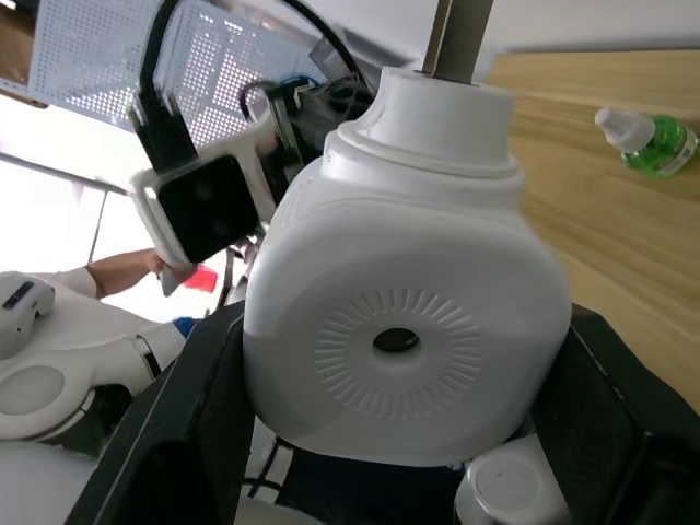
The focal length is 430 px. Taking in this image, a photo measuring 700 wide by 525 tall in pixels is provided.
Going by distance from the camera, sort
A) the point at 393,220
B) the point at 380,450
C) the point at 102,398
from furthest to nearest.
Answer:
the point at 102,398 > the point at 380,450 > the point at 393,220

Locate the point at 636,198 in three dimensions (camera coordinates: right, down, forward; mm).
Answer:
(229, -50, 341)

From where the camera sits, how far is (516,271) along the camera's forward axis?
0.067 metres

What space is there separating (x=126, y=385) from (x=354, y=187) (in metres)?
0.277

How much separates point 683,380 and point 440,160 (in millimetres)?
298

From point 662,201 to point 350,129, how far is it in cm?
33.9

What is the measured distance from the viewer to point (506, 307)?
0.070 metres

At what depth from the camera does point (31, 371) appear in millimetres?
267

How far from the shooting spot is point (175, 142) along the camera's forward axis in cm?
17.5

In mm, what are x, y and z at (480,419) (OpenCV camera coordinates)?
(25, 31, 83)

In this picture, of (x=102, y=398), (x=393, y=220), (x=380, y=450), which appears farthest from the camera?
(x=102, y=398)

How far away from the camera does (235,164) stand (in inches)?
7.35

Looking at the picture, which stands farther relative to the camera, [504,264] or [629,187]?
[629,187]

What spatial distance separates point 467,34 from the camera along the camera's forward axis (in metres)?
0.073

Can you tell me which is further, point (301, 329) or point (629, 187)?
point (629, 187)

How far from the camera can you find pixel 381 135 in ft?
0.233

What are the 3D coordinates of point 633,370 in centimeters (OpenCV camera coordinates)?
(4.4, 1.7, 6.6)

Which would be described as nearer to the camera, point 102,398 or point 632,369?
point 632,369

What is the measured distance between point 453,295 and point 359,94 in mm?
151

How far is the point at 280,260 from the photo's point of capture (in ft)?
0.223

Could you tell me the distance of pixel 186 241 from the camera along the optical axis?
0.567 ft

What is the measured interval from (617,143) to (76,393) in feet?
1.394

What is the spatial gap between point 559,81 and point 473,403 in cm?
50.7
